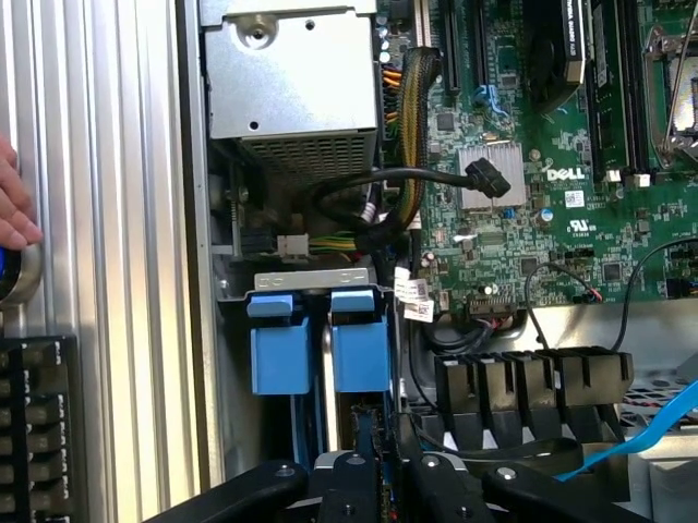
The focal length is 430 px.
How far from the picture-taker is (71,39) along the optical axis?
335mm

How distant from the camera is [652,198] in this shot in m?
0.300

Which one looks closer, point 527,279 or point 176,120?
point 527,279

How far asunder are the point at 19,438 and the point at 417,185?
0.310 metres

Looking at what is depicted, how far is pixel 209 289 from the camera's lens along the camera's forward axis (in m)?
0.154

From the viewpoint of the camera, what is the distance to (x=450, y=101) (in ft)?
0.997

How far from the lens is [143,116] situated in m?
0.332

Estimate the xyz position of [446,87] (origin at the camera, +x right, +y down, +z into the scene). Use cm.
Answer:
(6.9, -12.6, 30.0)

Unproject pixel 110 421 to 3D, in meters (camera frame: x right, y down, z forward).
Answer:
(-0.180, 0.118, 0.323)

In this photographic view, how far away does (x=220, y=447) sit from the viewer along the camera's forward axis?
153mm

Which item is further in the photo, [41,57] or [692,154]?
[41,57]

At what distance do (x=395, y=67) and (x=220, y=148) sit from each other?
18.4 cm

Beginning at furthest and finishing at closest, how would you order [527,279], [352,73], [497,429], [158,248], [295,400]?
[158,248] → [527,279] → [497,429] → [295,400] → [352,73]

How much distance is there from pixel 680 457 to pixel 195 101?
11.03 inches

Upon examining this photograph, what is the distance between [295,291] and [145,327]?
211 mm

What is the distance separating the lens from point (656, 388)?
0.304 m

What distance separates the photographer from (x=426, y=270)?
0.987 ft

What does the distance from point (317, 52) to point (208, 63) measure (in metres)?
0.041

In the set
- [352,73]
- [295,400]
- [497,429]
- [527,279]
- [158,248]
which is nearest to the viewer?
[352,73]

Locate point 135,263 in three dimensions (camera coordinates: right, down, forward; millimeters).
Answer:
(-163, -3, 328)

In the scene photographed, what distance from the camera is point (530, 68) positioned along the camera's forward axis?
0.923ft

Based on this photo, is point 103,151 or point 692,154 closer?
point 692,154

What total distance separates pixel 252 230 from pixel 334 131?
0.183ft
